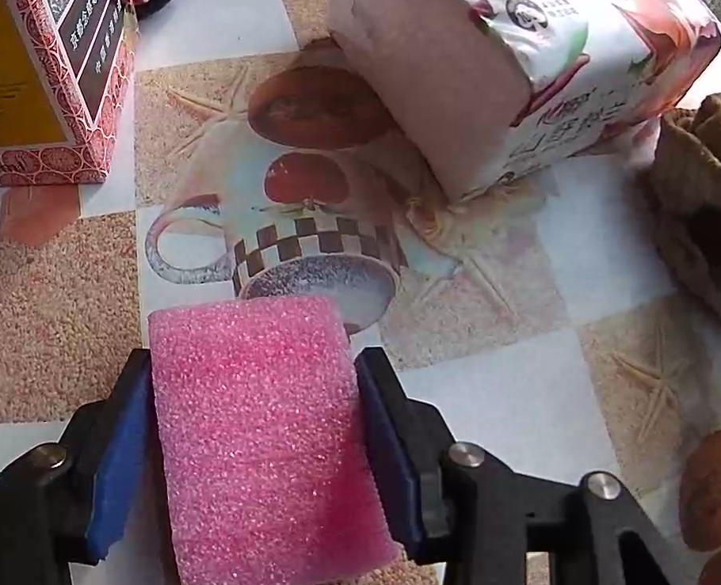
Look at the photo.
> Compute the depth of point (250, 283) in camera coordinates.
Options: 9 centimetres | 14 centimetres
14 centimetres
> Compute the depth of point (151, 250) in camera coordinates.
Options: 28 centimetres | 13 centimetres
13 centimetres
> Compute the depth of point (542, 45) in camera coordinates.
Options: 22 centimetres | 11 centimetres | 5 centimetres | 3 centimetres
11 centimetres
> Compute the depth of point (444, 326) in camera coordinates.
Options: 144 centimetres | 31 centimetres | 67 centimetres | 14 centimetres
14 centimetres
